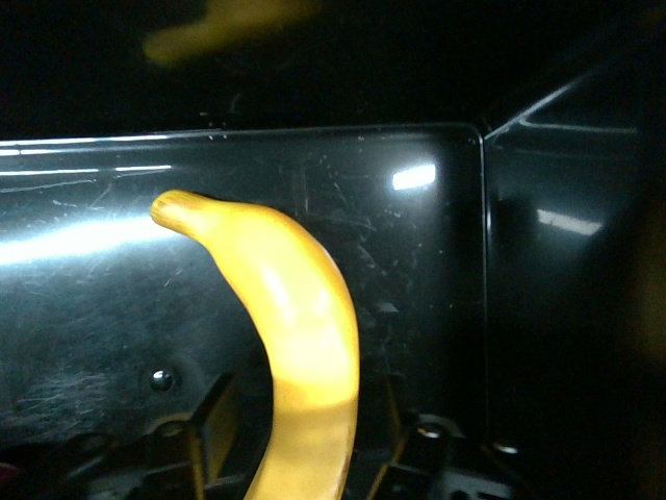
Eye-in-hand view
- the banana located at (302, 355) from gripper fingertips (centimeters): 4.2
